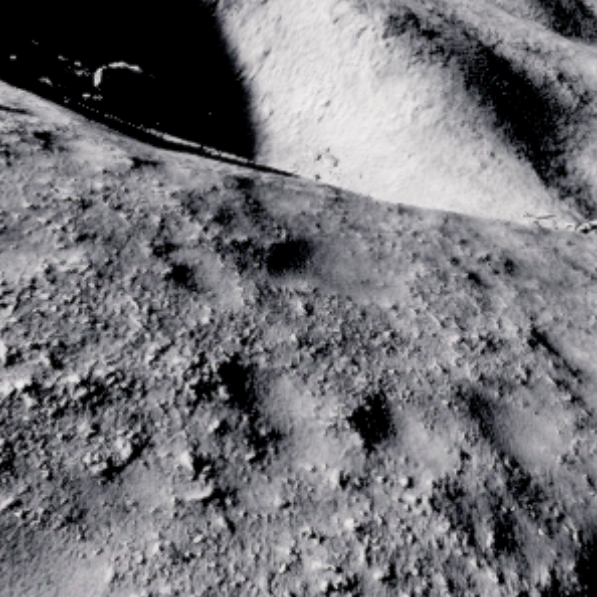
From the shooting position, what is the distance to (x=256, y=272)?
602cm

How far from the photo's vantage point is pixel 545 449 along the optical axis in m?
5.21

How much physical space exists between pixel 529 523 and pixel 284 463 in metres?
1.85

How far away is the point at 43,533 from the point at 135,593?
0.53m

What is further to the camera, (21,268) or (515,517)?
(21,268)

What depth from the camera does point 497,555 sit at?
155 inches

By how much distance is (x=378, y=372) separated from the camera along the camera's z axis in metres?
5.31

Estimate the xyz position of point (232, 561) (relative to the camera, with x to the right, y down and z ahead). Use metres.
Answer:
(-0.34, 1.38, 3.25)

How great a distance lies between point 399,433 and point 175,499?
1871mm

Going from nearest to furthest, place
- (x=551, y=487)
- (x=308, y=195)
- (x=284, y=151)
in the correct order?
(x=551, y=487) → (x=308, y=195) → (x=284, y=151)

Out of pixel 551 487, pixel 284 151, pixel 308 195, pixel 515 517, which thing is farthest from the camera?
pixel 284 151

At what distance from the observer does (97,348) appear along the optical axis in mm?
4326

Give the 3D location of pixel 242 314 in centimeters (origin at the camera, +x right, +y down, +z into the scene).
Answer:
(-44, 16, 530)

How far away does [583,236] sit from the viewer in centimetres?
1324

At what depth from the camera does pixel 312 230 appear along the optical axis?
745 centimetres

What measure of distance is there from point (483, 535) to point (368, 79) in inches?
3014

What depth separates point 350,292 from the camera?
6455 millimetres

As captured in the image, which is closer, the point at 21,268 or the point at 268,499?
the point at 268,499

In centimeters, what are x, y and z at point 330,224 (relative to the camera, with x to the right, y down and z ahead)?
(41, -85, 785)

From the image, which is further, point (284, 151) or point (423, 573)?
point (284, 151)

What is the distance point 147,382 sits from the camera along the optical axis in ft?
13.8

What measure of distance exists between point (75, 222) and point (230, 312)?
1525mm

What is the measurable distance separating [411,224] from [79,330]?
5673 millimetres
